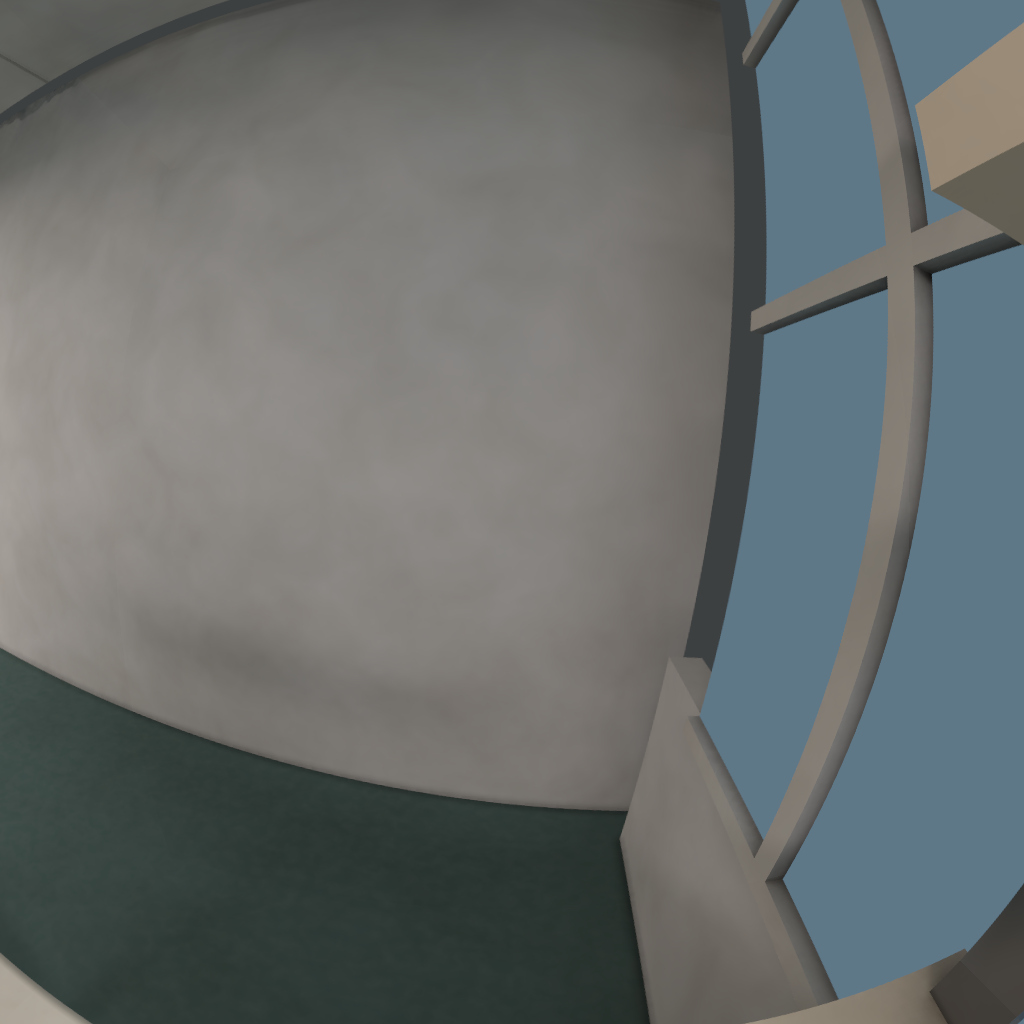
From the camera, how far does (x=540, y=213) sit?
1281mm

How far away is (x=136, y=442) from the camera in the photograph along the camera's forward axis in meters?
1.451

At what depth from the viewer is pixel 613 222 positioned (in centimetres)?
127.6

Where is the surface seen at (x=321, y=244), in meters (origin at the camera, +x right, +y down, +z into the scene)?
(-0.581, -0.815, 1.320)

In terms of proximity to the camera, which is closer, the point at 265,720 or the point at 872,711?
the point at 872,711

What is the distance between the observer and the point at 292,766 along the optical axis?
161.7cm

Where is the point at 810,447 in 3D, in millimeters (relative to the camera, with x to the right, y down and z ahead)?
(450, -97, 668)

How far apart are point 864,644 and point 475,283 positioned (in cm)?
127.7

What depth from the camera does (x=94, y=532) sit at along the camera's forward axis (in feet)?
4.986

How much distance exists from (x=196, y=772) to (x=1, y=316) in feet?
7.458

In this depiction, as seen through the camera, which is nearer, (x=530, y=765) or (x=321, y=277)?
(x=321, y=277)

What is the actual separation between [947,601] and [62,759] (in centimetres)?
244.5

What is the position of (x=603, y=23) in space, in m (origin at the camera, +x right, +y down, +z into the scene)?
(0.313, -1.671, 1.135)

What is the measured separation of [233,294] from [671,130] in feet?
4.861

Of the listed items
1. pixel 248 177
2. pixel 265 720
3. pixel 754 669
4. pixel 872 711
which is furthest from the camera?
pixel 265 720

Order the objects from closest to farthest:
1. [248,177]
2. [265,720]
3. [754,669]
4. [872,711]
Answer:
[872,711] → [754,669] → [248,177] → [265,720]

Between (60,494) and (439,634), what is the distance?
170.5 centimetres

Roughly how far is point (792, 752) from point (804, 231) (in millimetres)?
820

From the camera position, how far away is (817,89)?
52.2 cm

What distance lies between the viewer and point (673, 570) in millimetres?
1434

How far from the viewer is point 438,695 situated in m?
1.537

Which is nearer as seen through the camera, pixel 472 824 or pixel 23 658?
pixel 472 824

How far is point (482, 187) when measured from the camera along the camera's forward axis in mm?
1274
